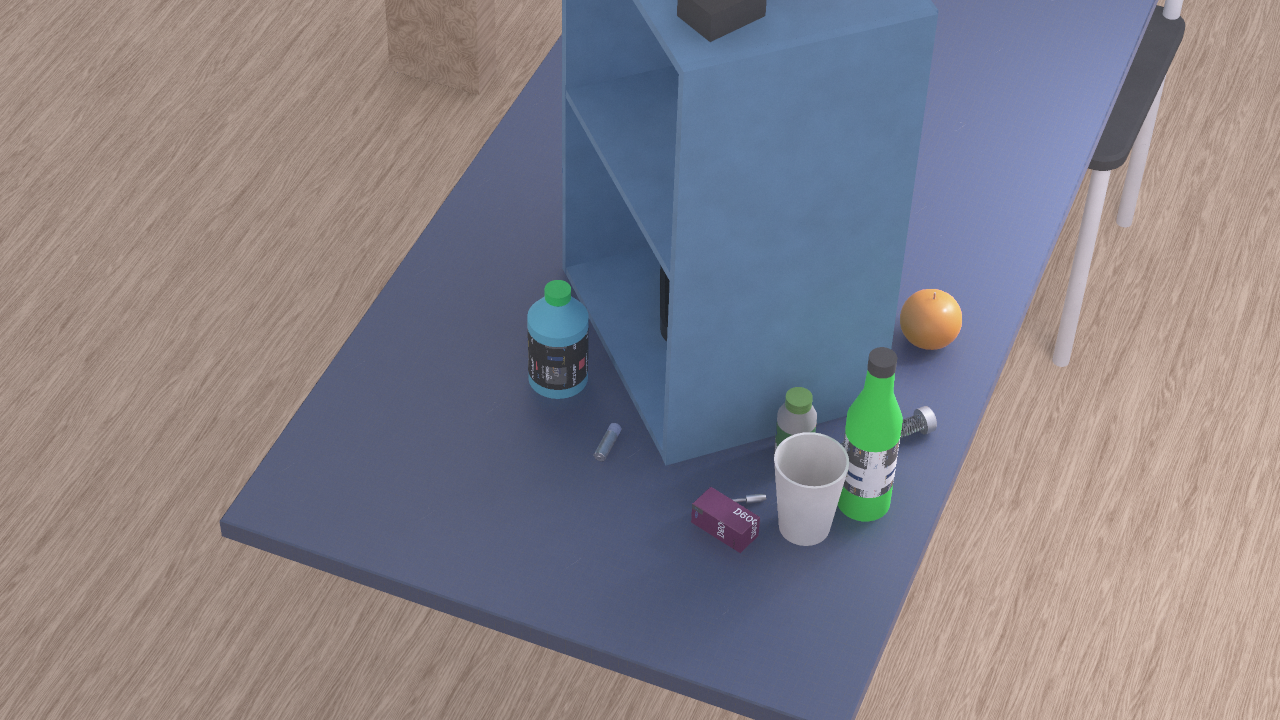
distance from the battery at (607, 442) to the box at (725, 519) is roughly 0.6 ft
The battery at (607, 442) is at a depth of 8.9 ft.
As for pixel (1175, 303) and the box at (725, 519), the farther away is pixel (1175, 303).
